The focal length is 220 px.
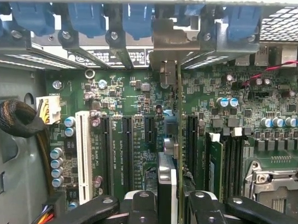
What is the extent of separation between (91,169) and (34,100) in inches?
3.33

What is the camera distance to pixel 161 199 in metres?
0.125

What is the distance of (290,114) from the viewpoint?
0.215 m

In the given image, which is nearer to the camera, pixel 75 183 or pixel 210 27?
pixel 210 27

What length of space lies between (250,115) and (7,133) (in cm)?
21.5

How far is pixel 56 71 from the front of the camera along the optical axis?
0.207 m

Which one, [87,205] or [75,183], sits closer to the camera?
[87,205]

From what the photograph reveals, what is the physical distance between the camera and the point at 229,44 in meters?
0.099

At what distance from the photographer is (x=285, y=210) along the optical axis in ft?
0.738

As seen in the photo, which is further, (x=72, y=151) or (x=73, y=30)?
(x=72, y=151)

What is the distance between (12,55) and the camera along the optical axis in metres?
0.115

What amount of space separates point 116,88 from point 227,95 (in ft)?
0.361

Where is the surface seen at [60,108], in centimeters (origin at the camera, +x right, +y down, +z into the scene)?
(-8.4, -0.3, 20.6)

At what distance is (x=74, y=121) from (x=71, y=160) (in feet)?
0.132

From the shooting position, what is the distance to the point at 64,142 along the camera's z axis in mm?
213

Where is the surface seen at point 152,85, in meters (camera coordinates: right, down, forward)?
(0.003, -0.026, 0.210)

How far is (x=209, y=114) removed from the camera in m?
0.213
